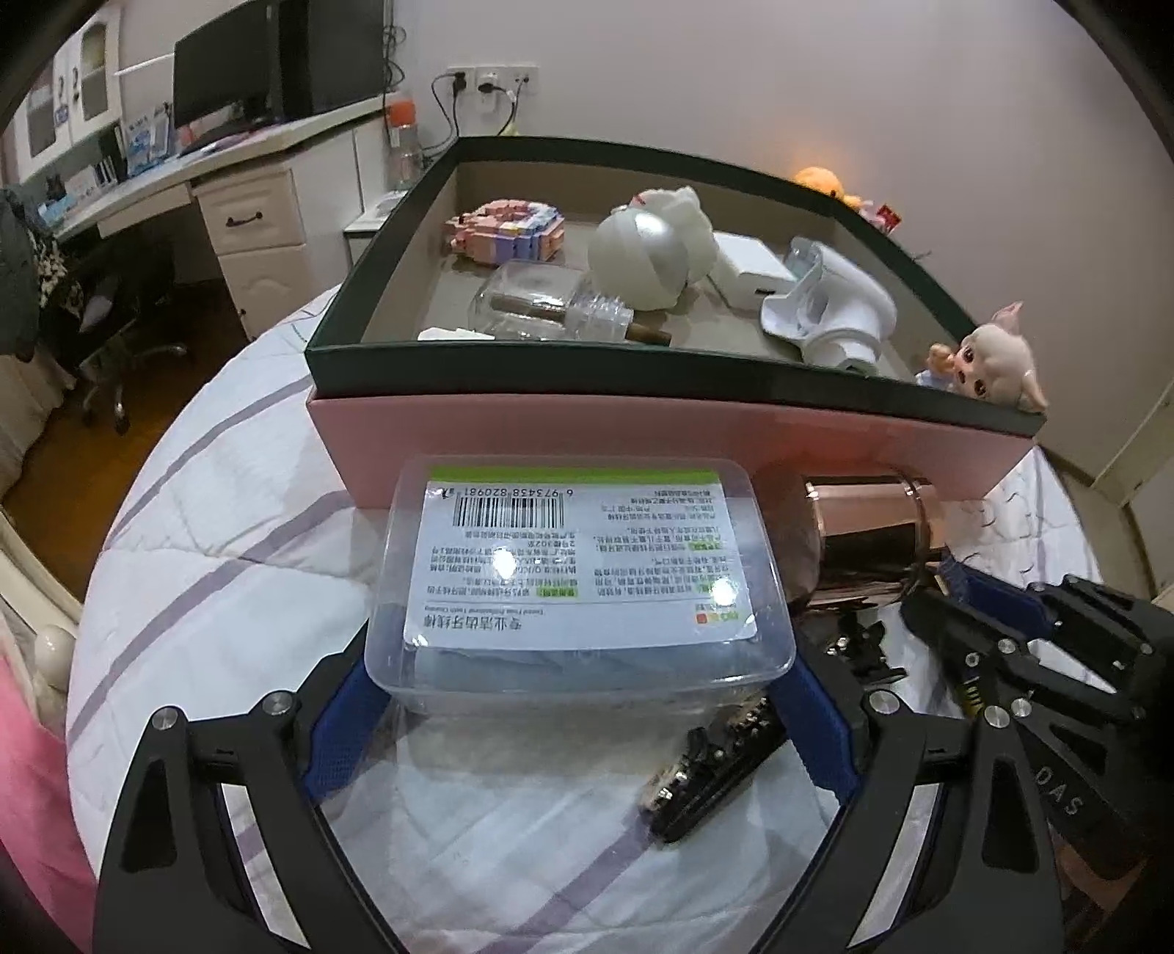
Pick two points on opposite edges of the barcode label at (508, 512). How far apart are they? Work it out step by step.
Actual size ≈ 2.4 cm
Edge pixels: (453, 512), (563, 512)
Size in the image = 563 - 453 = 110 px
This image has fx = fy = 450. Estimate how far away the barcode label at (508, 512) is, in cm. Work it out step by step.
Depth = focal length * actual size / size in the image = 450 * 2.4 / 110 = 9.8 cm
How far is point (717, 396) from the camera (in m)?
0.102
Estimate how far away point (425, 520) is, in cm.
9.6
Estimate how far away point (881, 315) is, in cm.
15.8
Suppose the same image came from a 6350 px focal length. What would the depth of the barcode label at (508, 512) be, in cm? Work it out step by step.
Depth = focal length * actual size / size in the image = 6350 * 2.4 / 110 = 138.5 cm
